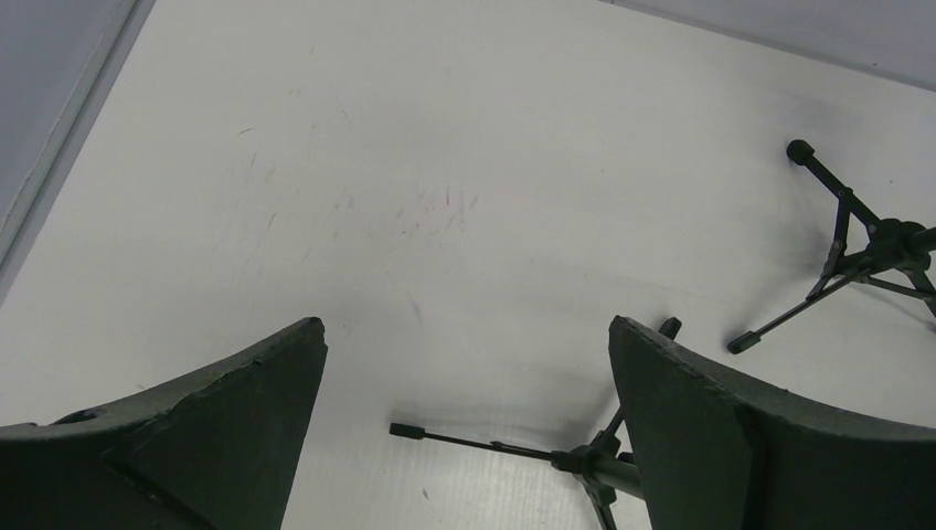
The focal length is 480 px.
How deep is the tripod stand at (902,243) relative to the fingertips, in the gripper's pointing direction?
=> ~13 cm.
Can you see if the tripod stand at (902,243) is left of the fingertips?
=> No.
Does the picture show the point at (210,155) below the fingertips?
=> No.
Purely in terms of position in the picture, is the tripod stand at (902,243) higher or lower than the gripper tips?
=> Higher.
